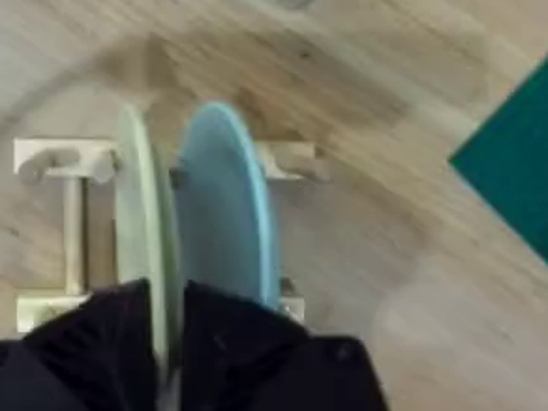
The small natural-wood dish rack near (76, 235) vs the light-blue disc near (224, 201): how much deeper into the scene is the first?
5 centimetres

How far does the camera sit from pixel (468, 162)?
33 centimetres

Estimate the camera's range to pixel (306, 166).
30 centimetres

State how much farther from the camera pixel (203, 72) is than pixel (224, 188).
7 centimetres

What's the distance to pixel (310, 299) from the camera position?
32 centimetres

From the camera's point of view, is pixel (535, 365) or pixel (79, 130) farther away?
pixel (535, 365)

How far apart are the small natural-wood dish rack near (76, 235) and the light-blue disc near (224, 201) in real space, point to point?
9 centimetres

